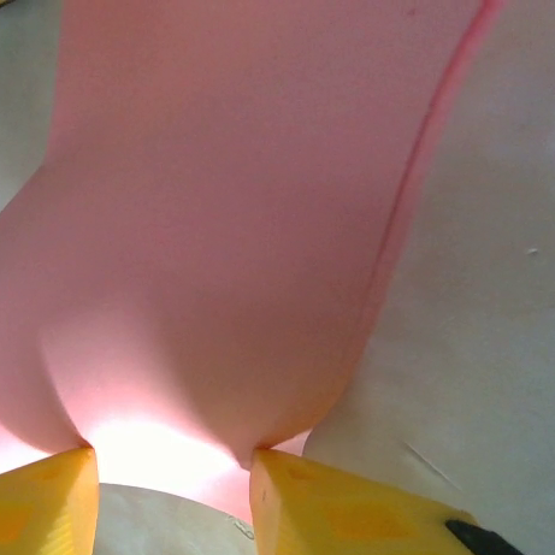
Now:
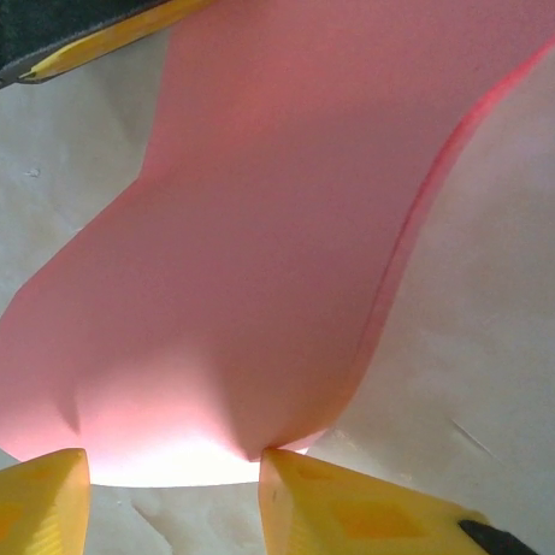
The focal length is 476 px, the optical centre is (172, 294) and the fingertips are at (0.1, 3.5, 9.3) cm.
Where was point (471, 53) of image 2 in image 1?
out of view
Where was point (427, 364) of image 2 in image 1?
[373, 375]
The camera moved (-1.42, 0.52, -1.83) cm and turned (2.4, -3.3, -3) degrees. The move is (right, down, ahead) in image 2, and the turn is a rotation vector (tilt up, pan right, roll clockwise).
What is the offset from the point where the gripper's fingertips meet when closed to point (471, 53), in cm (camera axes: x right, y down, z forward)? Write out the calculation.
Match in image 1: out of view, so can't triangulate
Depth ≈ 8.8 cm
Right of the camera = (x − centre x) × depth / focal length = (471 − 172) × 8.8 / 476 = 5.5 cm
Down from the camera = (y − centre y) × depth / focal length = (53 − 294) × 8.8 / 476 = -4.5 cm
Offset = (right, down, depth) − fingertips = (5.5, -4.5, 8.8) − (0.1, 3.5, 9.3) = (5.4, -8.0, -0.5) cm
Would the fingertips close on that exact spot? no
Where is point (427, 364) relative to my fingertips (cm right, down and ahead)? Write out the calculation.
Match in image 1: (373, 375)
Lens distortion: small
With the camera's turn undone = (373, 375) rotated by (-2.4, 3.3, 3) degrees = (403, 410)
Parallax in y = 410 − 364 = 46 px
Pixels from centre = 410 − 294 = 116 px
Depth = (focal length × move down − pixels from centre × move ahead) / parallax = (476 × 0.52 − 116 × (-1.83)) / 46 = (247.52 − (-212.28)) / 46 = 459.8 / 46 = 10.0 cm
Right of the camera = (x − centre x) × depth / focal length = (427 − 172) × 10.0 / 476 = 5.4 cm
Down from the camera = (y − centre y) × depth / focal length = (364 − 294) × 10.0 / 476 = 1.5 cm
Offset = (right, down, depth) − fingertips = (5.4, 1.5, 10.0) − (0.1, 3.5, 9.3) = (5.3, -2.0, 0.7) cm
Would the fingertips close on that exact spot? no
